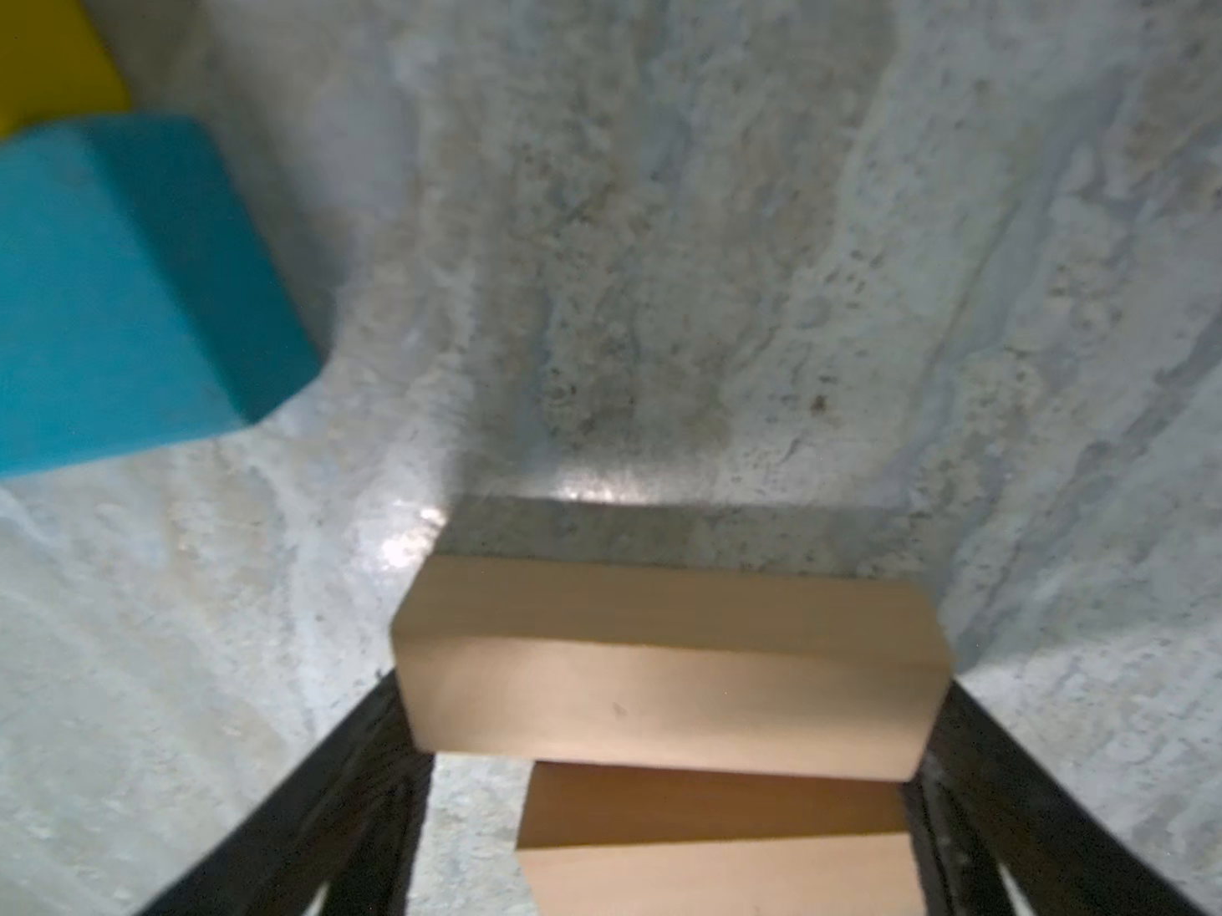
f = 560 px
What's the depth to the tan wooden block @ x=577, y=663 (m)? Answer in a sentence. In camera coordinates, the tan wooden block @ x=577, y=663 has a depth of 0.074 m.
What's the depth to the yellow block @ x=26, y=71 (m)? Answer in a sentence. In camera coordinates, the yellow block @ x=26, y=71 has a depth of 0.050 m.
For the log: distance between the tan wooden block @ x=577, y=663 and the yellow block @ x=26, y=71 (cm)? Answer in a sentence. The actual distance between the tan wooden block @ x=577, y=663 and the yellow block @ x=26, y=71 is close to 7.8 cm.
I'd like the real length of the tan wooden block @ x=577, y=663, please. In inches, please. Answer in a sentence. At its longest, the tan wooden block @ x=577, y=663 measures roughly 2.8 in.
